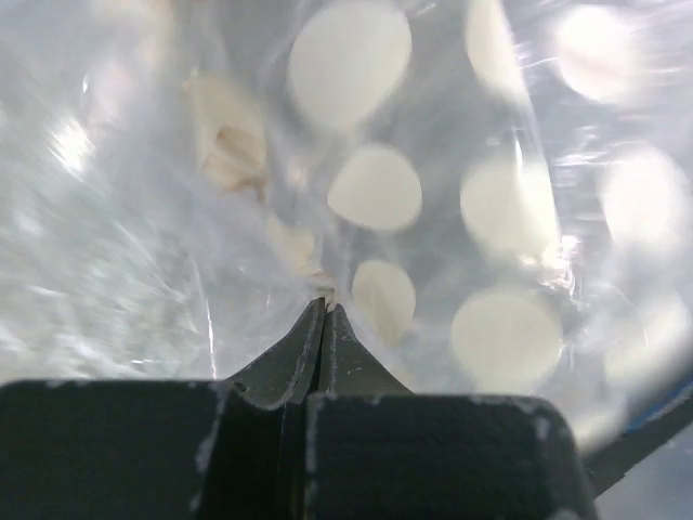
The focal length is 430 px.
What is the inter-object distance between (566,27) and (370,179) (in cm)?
10.4

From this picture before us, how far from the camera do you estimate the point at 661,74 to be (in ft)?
0.639

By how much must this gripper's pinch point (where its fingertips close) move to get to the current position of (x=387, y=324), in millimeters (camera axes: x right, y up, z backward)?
(28, -14, -72)

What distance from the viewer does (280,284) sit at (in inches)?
7.92

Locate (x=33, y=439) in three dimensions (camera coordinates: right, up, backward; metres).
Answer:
(-0.023, -0.013, -0.031)

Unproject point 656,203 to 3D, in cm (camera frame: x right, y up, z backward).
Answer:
(17.3, 3.3, -23.3)

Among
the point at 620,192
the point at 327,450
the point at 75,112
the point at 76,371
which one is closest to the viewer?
the point at 327,450

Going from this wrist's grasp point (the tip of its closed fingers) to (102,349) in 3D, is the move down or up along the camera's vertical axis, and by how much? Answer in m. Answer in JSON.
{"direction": "down", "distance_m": 0.022}

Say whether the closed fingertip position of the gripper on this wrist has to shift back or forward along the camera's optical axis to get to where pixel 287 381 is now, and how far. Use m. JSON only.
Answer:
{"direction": "back", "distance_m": 0.069}

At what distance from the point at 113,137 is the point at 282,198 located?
0.222 ft

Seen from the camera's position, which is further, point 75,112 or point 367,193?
point 367,193

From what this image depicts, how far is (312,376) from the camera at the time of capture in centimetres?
8.6

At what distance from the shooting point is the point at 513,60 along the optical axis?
17.8 centimetres

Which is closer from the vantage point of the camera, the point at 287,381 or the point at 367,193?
the point at 287,381

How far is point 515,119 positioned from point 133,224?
0.173 meters

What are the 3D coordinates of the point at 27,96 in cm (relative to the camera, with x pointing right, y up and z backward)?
(-10.8, 5.6, -14.2)

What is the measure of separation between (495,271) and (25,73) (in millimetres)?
214

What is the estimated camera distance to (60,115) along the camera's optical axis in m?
0.147

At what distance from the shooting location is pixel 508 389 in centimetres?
26.0

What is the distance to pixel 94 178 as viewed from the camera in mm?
159

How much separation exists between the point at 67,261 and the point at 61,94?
6.5 centimetres

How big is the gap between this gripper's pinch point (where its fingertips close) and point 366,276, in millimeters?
65

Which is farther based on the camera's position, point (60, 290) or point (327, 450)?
point (60, 290)

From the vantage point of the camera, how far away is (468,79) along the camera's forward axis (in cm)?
17.7

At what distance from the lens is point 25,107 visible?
5.65 inches

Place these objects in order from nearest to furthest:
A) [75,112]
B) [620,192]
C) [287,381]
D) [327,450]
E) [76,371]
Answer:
1. [327,450]
2. [287,381]
3. [75,112]
4. [76,371]
5. [620,192]

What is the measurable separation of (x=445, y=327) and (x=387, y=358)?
0.036 m
